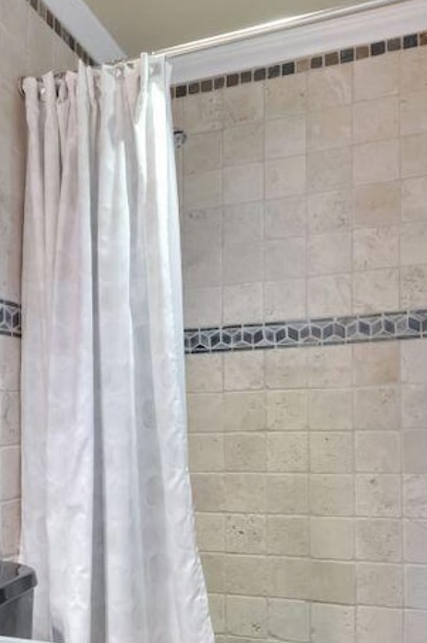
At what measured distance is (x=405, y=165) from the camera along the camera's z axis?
2.40m

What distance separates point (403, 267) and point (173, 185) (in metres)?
0.93

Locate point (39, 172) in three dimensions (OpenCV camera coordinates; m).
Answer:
(-0.49, -0.40, 1.83)

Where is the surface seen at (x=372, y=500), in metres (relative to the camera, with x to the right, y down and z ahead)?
(0.53, 0.62, 2.28)

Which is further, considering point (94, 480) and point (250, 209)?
point (250, 209)

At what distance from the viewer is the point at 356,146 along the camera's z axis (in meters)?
2.45

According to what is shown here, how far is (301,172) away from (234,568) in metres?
1.45

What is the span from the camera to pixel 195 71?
103 inches

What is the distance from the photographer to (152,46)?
8.17 feet

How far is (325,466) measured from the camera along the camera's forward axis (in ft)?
7.65

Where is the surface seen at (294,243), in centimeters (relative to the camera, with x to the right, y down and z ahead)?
(28, -27, 246)

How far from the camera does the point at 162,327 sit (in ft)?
5.59

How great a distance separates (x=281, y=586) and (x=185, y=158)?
1.63 meters

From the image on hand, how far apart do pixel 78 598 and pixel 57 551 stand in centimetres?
13

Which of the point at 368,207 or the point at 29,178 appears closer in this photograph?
the point at 29,178

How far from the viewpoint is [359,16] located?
239cm

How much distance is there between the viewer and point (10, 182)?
1.81 metres

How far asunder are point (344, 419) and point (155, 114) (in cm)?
120

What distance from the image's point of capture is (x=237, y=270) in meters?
2.51

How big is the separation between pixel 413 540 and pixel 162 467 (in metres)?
1.04

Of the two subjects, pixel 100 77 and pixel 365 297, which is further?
pixel 365 297
